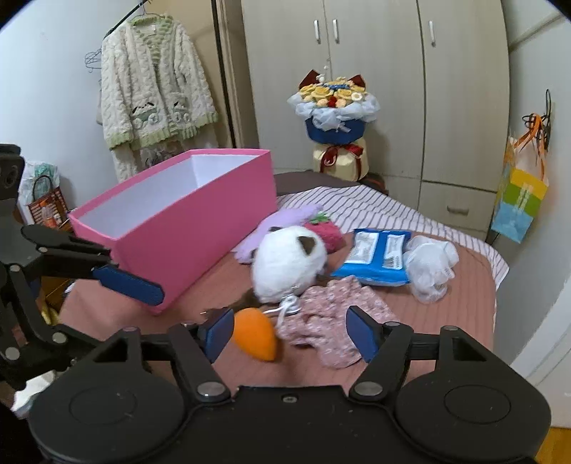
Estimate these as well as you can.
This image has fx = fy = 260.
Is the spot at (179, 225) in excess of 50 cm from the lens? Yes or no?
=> No.
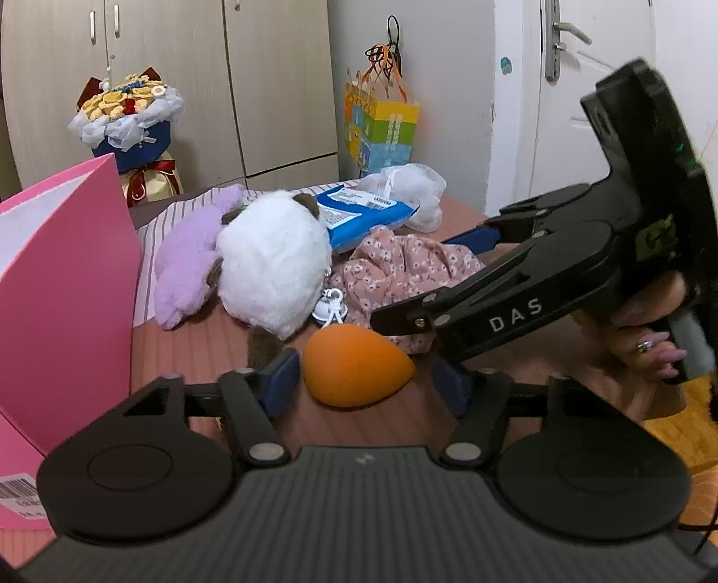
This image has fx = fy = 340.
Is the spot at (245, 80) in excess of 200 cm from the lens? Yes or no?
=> No.
